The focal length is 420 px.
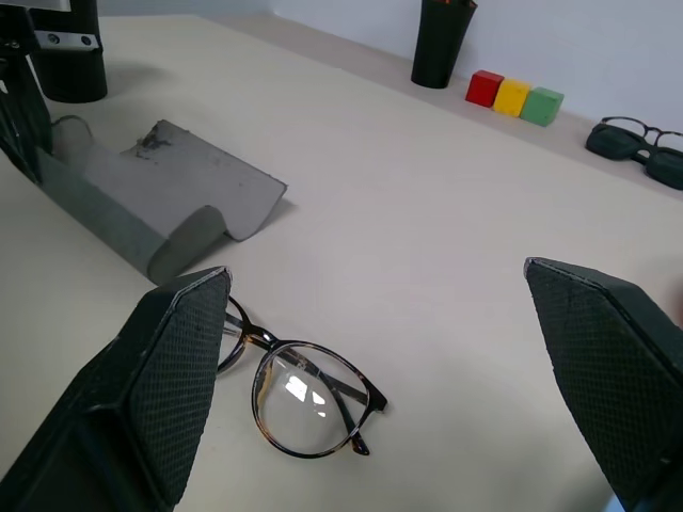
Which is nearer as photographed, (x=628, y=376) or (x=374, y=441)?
(x=628, y=376)

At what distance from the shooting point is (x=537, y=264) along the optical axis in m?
0.096

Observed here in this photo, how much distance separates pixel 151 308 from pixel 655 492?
0.083 m

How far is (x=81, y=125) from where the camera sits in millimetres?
314

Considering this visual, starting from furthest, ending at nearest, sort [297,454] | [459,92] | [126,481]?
[459,92]
[297,454]
[126,481]

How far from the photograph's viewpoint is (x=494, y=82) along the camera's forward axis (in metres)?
0.609

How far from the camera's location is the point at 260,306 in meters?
0.244

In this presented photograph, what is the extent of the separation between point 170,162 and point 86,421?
31.7 centimetres

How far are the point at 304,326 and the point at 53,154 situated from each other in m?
0.215

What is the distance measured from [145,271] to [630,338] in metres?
0.234

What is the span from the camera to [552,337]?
0.295ft

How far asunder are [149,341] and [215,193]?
10.54 inches

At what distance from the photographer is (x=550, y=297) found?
0.091 metres

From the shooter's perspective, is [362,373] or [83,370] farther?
[362,373]

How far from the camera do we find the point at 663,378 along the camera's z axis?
0.060 m

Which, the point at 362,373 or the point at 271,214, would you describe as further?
the point at 271,214

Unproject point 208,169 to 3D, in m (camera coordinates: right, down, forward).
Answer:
(-0.101, -0.067, 0.330)

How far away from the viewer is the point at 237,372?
0.208m

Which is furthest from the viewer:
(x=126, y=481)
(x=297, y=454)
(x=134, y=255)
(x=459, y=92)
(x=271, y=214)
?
(x=459, y=92)

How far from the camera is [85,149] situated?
310mm

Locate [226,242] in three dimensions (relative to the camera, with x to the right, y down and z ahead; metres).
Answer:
(-0.075, -0.008, 0.286)

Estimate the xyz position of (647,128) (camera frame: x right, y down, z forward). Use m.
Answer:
(0.440, -0.180, 0.595)

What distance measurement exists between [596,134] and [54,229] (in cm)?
60.3
